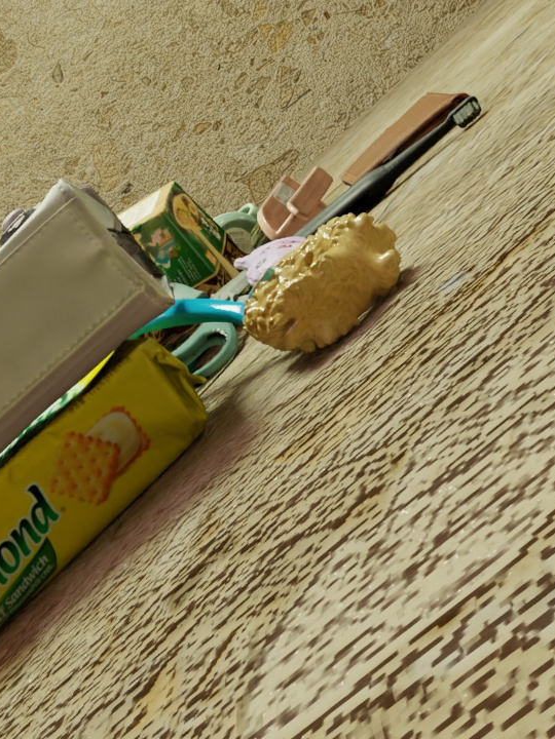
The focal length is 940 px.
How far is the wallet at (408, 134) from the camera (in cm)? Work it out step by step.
Edges: (344, 183), (461, 92)
Real size across the view ≈ 13.4 cm
Apparent size = √((461 - 344)² + (183 - 92)²) = 148 px
Depth = focal length × real size / apparent size = 940 × 13.4 / 148 = 85.1 cm
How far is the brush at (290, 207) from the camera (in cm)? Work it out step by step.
Edges: (261, 231), (327, 172)
Real size across the view ≈ 8.6 cm
Apparent size = √((327 - 261)² + (231 - 172)²) = 89 px
Depth = focal length × real size / apparent size = 940 × 8.6 / 89 = 90.8 cm
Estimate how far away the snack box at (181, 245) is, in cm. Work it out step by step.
Edges: (148, 195), (221, 286)
Real size across the view ≈ 10.3 cm
Apparent size = √((221 - 148)² + (286 - 195)²) = 117 px
Depth = focal length × real size / apparent size = 940 × 10.3 / 117 = 82.8 cm
